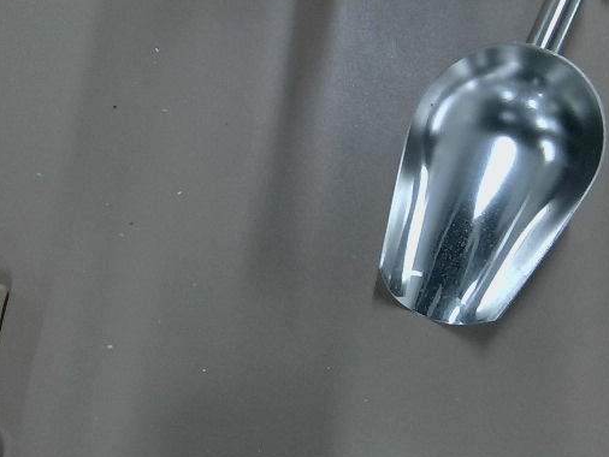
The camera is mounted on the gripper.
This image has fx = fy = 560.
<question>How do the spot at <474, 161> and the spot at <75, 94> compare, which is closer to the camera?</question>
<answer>In the comparison between the spot at <474, 161> and the spot at <75, 94>, the closer to the camera is the spot at <474, 161>.</answer>
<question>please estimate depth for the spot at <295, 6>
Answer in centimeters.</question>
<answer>The spot at <295, 6> lies at roughly 34.9 centimeters from the camera.</answer>
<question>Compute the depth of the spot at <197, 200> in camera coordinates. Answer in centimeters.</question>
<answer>The camera is separated from the spot at <197, 200> by 33.2 centimeters.</answer>
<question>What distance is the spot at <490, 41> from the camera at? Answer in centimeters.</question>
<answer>The camera is separated from the spot at <490, 41> by 33.5 centimeters.</answer>
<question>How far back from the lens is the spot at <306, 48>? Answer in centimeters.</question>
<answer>The distance between the lens and the spot at <306, 48> is 34.3 centimeters.</answer>
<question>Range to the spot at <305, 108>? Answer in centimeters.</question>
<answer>In camera coordinates, the spot at <305, 108> has a depth of 33.6 centimeters.</answer>
